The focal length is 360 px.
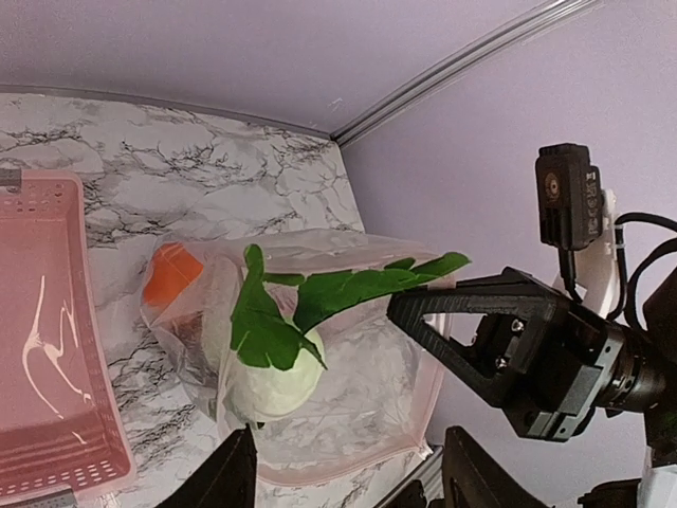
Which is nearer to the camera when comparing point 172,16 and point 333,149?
point 172,16

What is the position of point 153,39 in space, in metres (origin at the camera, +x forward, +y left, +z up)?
(0.360, 0.250, 0.290)

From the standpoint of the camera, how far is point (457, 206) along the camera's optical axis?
64.3 centimetres

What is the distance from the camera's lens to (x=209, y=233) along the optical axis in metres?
0.467

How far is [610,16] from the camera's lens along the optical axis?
0.402 meters

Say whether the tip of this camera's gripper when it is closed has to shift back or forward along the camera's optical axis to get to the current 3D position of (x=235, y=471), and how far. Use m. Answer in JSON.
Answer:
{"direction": "back", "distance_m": 0.017}

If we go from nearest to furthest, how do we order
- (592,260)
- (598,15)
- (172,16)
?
(592,260), (172,16), (598,15)

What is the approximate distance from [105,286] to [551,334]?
0.417 metres

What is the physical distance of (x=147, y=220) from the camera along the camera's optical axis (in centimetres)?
40.2

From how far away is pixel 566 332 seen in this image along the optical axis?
154mm

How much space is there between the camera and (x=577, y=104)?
1.569ft

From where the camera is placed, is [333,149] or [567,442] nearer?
[567,442]

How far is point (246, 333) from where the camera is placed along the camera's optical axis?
0.175 m

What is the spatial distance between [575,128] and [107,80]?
0.735 m

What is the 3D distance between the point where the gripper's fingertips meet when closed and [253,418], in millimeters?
116

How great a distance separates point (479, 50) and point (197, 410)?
28.75 inches

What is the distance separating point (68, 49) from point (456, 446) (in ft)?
1.772

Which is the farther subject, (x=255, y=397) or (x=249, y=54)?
(x=249, y=54)

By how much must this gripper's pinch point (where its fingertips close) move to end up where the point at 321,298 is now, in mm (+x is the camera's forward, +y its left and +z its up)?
(82, 13, 34)

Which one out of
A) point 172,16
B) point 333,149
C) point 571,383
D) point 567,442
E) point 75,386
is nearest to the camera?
point 571,383

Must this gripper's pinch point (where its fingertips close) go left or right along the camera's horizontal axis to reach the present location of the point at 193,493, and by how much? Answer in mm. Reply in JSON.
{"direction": "left", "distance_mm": 33}

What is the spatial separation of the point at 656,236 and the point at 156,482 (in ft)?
2.492

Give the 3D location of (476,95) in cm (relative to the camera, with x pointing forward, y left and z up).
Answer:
(59.3, -24.7, 31.1)

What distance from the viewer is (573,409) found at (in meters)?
0.135

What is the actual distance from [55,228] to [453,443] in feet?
1.401

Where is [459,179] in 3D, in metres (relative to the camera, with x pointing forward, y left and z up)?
(0.636, -0.215, 0.153)

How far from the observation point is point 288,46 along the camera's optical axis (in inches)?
18.41
